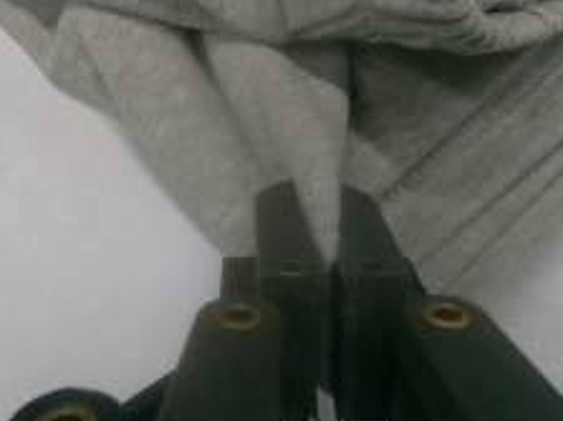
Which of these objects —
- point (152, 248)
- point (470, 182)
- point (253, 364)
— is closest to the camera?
point (253, 364)

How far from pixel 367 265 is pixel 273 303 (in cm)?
1.4

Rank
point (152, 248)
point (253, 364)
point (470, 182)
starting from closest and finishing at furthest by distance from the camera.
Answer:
point (253, 364) < point (470, 182) < point (152, 248)

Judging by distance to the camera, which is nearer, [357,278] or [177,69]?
[357,278]

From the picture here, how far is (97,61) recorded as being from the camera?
12.0cm

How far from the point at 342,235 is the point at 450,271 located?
0.02 m

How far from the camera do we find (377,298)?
0.246 feet

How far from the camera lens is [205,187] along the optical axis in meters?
0.10

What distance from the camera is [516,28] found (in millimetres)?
97

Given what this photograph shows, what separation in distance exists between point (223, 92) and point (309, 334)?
0.06 metres

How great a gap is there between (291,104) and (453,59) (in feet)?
0.12

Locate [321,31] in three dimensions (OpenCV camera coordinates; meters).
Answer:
(0.007, -0.033, 0.101)

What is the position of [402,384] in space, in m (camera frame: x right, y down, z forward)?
(0.016, 0.022, 0.072)

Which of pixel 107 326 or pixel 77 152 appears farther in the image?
pixel 77 152

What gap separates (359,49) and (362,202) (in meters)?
0.04

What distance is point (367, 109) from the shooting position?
11.1 cm

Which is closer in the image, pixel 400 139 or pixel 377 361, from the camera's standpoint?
pixel 377 361

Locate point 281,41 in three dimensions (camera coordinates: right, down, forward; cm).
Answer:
(0.0, -3.4, 10.9)

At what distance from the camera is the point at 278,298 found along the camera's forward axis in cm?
7.8

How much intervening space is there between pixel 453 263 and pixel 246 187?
0.126 ft

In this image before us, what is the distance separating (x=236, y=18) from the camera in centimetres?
10.7

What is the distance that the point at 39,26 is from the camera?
145 mm

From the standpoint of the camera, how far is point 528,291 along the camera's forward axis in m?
0.09
